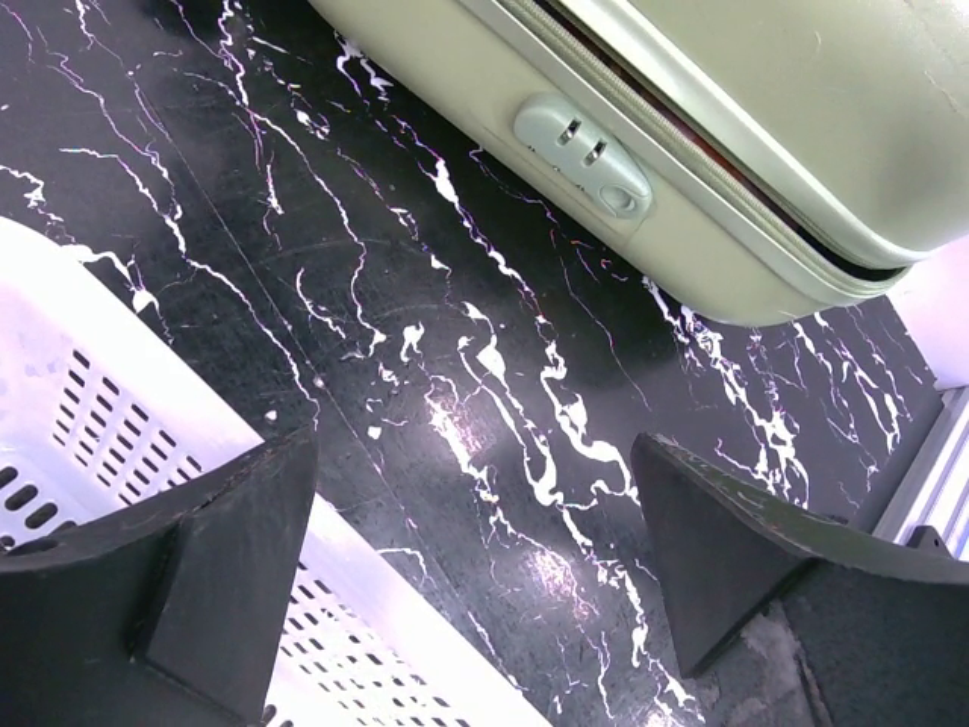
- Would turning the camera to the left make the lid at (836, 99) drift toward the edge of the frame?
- yes
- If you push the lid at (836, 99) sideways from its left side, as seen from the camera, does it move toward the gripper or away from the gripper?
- away from the gripper
